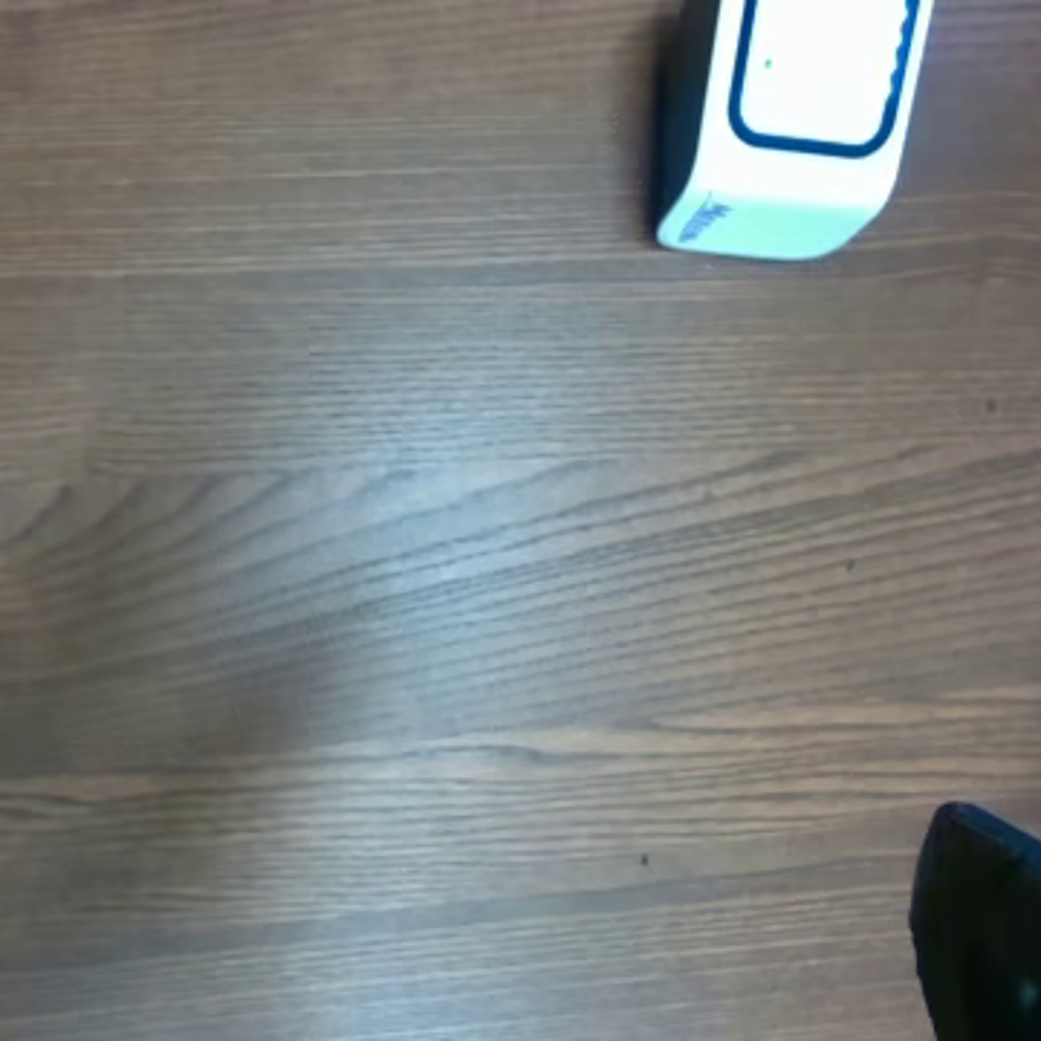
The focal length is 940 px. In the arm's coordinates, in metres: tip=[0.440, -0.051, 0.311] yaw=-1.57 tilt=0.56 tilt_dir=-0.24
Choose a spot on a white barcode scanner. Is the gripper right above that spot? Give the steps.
White barcode scanner: pixel (790, 70)
Where the gripper would land: (296, 659)
Gap right in the image ≈ 0.191 m
Gap up in the image ≈ 0.239 m
Image right, in the arm's axes = (cos(yaw), sin(yaw)) = (cos(-1.57), sin(-1.57)) = (0.001, -1.000)
Image up, in the arm's axes = (-sin(yaw), cos(yaw)) = (1.000, 0.001)
Move = gap right · image right + gap up · image up = 0.191 · (0.001, -1.000) + 0.239 · (1.000, 0.001) = (0.239, -0.191) m
Goal = tip + move = (0.440, -0.051) + (0.239, -0.191) = (0.679, -0.242) m
Length of the move = √(0.239² + (-0.191)²) = 0.306 m
Lined up (within 0.02 m)? 0.306 ≥ 0.02, so no
